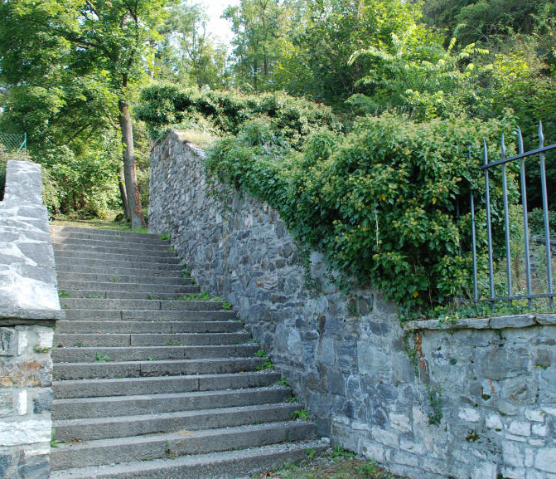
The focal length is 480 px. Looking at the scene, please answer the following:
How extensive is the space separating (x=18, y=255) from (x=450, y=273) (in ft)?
11.9

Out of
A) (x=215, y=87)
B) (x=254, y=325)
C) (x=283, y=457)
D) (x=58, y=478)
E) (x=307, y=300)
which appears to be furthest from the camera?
(x=215, y=87)

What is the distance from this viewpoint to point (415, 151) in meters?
3.61

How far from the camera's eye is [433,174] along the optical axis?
3526 mm

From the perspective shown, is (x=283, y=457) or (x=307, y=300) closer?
(x=283, y=457)

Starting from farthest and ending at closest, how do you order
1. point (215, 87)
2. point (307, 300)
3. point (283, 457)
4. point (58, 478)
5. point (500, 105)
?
1. point (215, 87)
2. point (500, 105)
3. point (307, 300)
4. point (283, 457)
5. point (58, 478)

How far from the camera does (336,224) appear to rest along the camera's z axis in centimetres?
416

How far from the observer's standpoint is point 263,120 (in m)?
10.1

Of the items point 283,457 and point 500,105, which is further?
point 500,105

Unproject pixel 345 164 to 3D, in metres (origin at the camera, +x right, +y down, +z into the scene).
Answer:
(0.56, -0.63, 4.01)

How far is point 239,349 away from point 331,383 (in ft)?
5.14

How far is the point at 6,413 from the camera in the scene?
3.29 metres

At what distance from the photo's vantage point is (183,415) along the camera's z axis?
4.48 meters

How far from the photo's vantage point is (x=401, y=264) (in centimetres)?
363

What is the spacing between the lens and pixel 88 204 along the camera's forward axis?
57.7ft

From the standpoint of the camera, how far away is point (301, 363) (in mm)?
5175

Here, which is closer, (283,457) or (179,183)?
(283,457)

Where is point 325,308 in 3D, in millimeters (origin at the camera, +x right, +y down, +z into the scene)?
(480, 697, 4840)

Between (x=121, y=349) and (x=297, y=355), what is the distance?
1922mm

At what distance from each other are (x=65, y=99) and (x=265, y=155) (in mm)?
10224

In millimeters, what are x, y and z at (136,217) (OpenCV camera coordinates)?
(-4339, -661, 14853)

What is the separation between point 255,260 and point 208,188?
230 centimetres

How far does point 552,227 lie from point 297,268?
523 centimetres
